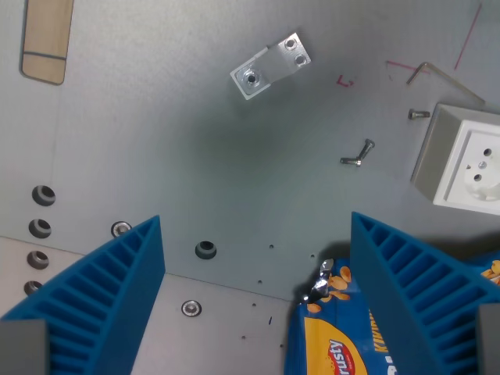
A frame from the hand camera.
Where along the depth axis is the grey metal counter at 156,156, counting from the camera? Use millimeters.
330 mm
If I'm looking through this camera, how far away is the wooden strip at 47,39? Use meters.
0.298 m
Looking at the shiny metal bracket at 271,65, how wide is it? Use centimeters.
2.2 cm
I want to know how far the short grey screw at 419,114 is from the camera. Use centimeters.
31.9 cm
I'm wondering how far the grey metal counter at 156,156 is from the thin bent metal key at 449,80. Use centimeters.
20.2 cm
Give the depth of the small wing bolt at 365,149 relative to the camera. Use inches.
13.0 in
